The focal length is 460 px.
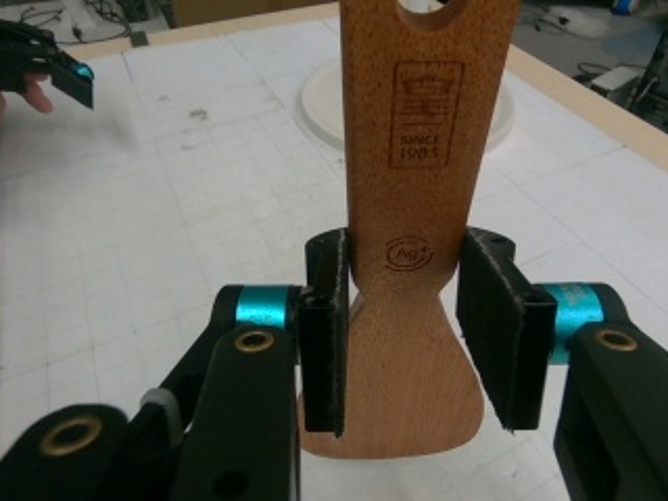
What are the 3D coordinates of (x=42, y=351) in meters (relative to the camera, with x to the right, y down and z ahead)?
(-0.166, 0.058, 0.267)

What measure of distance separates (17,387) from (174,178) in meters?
0.185

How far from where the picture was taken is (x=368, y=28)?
74mm

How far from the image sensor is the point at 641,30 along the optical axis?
2.185 metres

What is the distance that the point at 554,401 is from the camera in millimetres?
235

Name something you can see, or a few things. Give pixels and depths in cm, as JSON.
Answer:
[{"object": "spatula", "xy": [408, 188], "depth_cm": 9.2}]

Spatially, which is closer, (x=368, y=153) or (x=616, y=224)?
(x=368, y=153)

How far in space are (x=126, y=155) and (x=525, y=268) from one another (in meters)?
0.335

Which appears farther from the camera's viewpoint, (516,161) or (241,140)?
(241,140)

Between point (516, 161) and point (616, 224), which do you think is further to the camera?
point (516, 161)

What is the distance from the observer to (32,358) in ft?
0.867

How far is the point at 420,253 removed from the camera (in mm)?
104

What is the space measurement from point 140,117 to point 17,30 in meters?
0.108

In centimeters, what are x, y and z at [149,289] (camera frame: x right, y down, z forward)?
(-11.8, 2.5, 29.6)

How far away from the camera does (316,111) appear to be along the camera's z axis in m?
0.422

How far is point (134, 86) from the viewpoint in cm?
48.3

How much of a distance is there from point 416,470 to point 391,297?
0.138m

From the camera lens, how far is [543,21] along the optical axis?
225.4 centimetres
